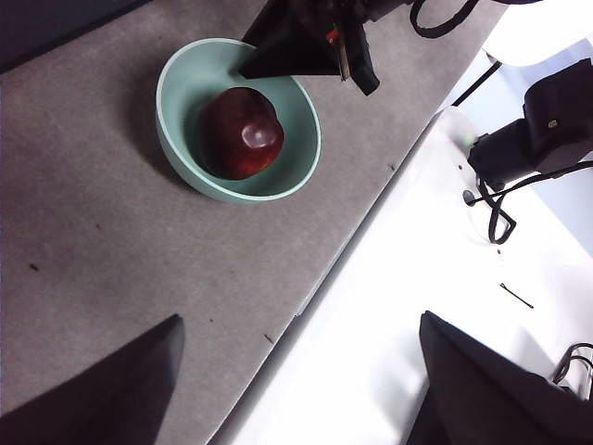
To point the jaws dead-on at the teal bowl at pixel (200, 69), how much should they move horizontally and vertically in the gripper's frame?
A) left: 3 inches / up: 3 inches
B) right: 3 inches / up: 3 inches
C) right: 3 inches / down: 3 inches
D) left: 3 inches / down: 3 inches

A

Robot, how far forward along the approach axis is the teal bowl from your fingertips?
A) 13 inches
B) 6 inches
C) 9 inches

C

